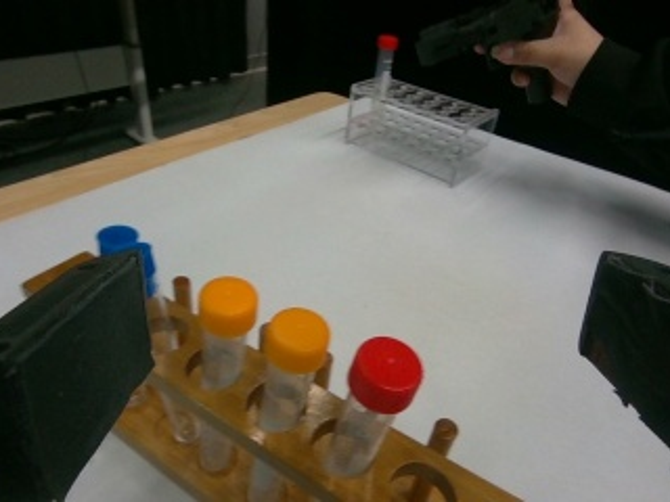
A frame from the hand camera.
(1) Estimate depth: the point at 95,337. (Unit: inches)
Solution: ~2.7 in
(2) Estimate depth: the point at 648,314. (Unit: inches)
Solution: ~2.9 in
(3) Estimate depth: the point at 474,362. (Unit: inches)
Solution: ~12.3 in
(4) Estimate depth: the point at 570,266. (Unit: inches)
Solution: ~16.3 in
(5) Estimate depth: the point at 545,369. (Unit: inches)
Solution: ~12.3 in
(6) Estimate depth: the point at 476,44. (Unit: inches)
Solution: ~17.5 in
